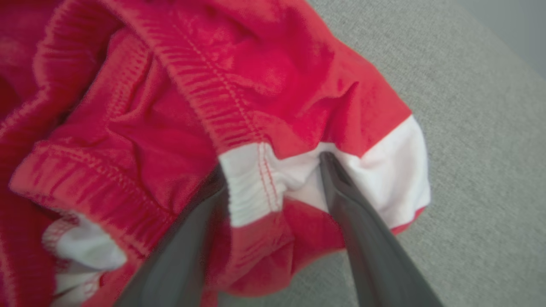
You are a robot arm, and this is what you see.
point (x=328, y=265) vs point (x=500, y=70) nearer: Point (x=328, y=265)
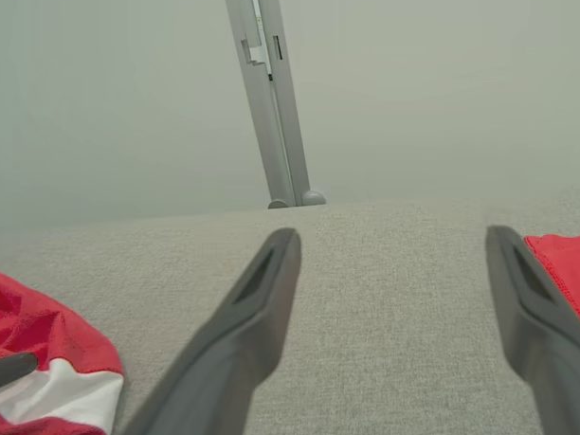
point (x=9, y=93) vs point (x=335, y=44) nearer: Point (x=335, y=44)
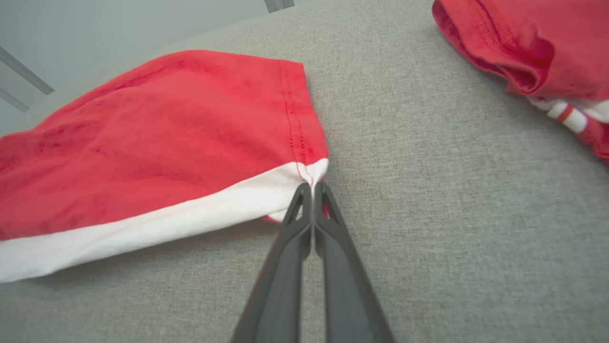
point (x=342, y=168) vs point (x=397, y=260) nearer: Point (x=397, y=260)
